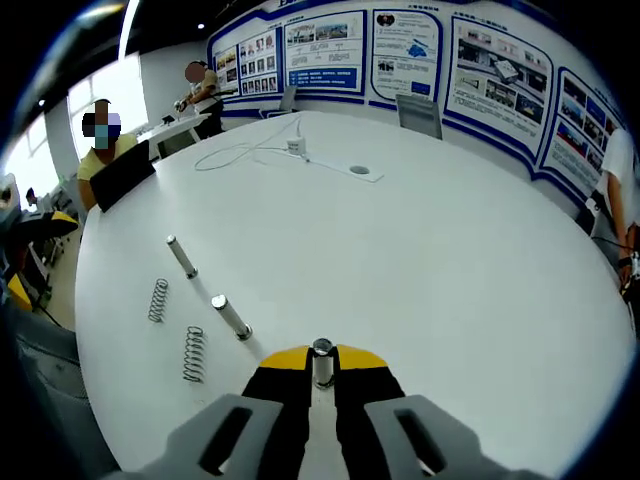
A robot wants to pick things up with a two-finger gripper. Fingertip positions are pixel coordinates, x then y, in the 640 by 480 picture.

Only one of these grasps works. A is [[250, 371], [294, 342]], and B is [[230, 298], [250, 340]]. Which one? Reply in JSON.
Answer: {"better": "B", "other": "misses"}

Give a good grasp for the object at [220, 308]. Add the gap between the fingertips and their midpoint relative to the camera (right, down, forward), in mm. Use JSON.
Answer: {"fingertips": [[214, 333], [254, 309]], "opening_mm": 40, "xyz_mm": [-71, 59, 150]}

